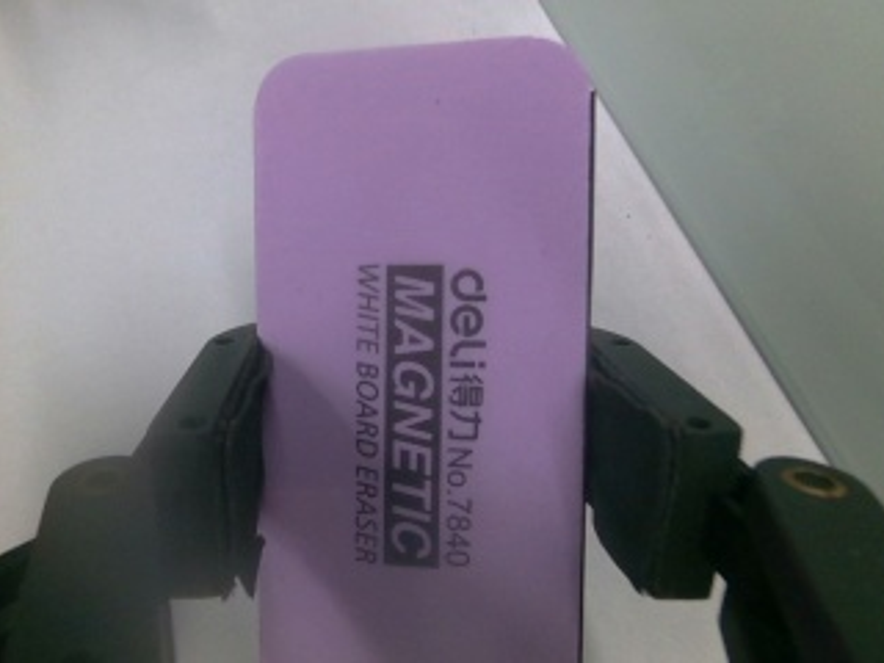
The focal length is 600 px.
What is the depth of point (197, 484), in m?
0.07
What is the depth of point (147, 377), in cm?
16.4
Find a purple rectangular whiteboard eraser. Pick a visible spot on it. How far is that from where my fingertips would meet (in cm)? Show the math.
Where the fingertips would meet: pixel (408, 366), depth ≈ 11.2 cm
Purple rectangular whiteboard eraser: pixel (424, 161), depth ≈ 8.4 cm
Ahead = object depth - fingertip depth = 8.4 - 11.2 = -2.8 cm
Right of the fingertips ≈ 0.0 cm
Down from the fingertips ≈ -3.0 cm
Total distance = sqrt(ahead^2 + right^2 + down^2) = sqrt((-2.8)^2 + 0.0^2 + (-3.0)^2) = 4.1 cm
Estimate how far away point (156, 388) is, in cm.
16.2
